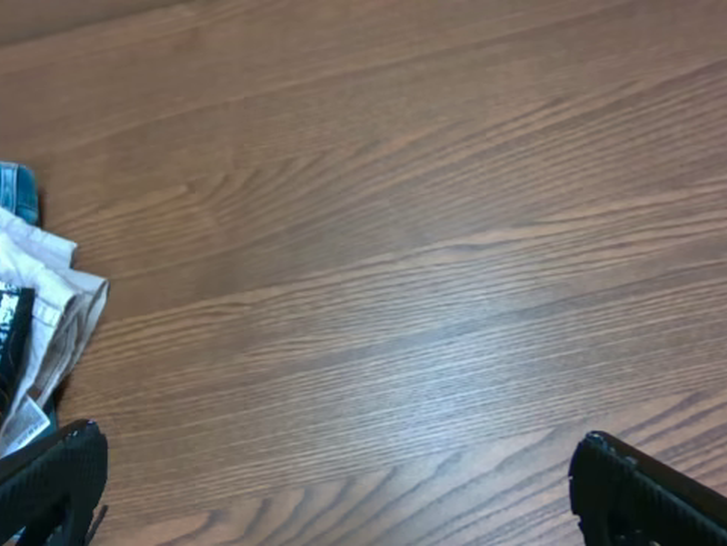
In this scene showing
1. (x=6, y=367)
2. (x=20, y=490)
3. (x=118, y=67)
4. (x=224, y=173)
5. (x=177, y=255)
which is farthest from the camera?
(x=118, y=67)

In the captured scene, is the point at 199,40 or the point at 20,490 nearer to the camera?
the point at 20,490

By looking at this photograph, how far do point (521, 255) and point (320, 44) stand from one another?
12.16 inches

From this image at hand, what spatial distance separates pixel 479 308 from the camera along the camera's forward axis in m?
0.396

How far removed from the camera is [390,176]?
1.476 feet

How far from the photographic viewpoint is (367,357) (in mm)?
384

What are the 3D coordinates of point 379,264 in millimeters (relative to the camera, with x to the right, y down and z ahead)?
(13, -7, 415)

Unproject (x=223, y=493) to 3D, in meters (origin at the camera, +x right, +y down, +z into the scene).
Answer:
(-0.101, 0.158, 0.347)

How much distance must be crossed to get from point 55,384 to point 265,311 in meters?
0.167

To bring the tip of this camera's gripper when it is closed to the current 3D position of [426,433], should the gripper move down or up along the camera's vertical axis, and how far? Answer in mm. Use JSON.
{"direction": "down", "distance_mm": 82}

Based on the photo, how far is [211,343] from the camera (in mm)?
392

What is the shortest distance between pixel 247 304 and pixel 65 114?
303 mm

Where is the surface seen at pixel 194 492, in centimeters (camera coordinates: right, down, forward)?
(-12.2, 15.8, 34.8)

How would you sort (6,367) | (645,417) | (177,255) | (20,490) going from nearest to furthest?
(20,490) < (6,367) < (645,417) < (177,255)

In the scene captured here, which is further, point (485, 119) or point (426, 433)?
point (485, 119)

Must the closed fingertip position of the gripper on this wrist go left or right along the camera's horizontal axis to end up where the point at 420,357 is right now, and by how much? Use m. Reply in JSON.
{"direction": "right", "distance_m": 0.048}

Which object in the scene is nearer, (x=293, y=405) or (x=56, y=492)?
(x=56, y=492)

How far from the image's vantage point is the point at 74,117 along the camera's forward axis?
0.496m

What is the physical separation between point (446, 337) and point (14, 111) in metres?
0.503

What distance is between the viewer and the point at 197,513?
0.342 meters

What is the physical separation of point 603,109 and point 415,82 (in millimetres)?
179

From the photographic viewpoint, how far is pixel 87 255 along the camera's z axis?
16.90 inches

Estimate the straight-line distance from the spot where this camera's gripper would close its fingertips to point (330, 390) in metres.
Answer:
0.285

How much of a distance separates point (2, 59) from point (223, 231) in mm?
367

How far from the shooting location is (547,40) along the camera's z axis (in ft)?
1.671

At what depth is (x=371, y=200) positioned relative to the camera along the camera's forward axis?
44.0 cm

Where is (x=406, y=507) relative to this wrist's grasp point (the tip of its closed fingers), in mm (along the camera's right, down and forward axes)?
(35, 128, 245)
